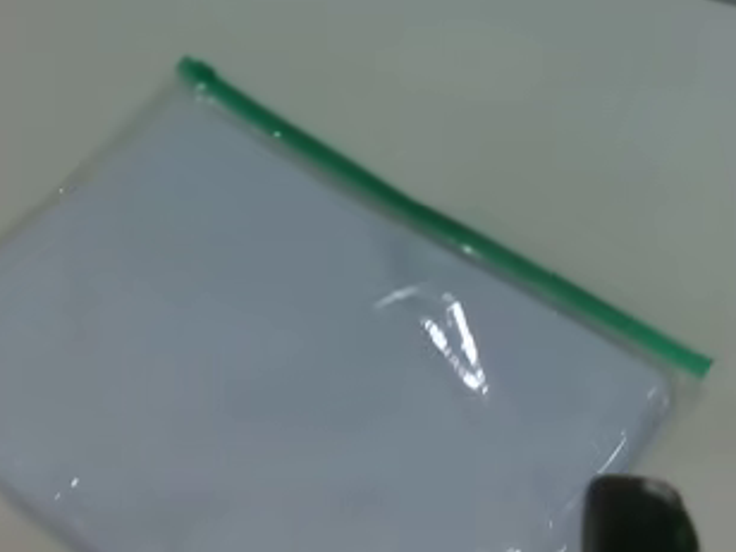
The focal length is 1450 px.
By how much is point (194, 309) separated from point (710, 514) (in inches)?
9.56

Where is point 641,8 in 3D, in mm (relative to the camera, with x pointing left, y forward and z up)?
(-144, 756, 141)

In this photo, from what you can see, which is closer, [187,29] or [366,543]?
[366,543]

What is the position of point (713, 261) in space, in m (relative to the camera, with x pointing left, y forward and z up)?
(-0.159, 0.671, 0.007)

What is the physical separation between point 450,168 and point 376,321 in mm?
92

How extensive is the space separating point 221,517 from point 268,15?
10.97 inches

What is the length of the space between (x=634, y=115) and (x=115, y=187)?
258mm

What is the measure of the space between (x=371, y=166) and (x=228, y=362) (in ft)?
0.41

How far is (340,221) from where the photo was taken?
68.9 centimetres

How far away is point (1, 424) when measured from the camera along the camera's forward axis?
642 mm

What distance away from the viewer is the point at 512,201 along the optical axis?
692mm

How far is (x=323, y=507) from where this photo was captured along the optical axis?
0.61 m

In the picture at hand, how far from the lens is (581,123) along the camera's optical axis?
0.72 m

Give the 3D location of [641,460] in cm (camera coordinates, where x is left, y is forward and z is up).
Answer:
(-11.6, 62.1, -7.8)

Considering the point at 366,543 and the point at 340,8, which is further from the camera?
the point at 340,8

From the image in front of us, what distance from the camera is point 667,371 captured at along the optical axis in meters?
0.64

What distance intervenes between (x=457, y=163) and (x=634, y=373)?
0.450ft

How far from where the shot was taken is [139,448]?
2.076 ft

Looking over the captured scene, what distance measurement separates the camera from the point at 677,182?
27.34 inches

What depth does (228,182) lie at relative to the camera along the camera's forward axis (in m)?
0.70
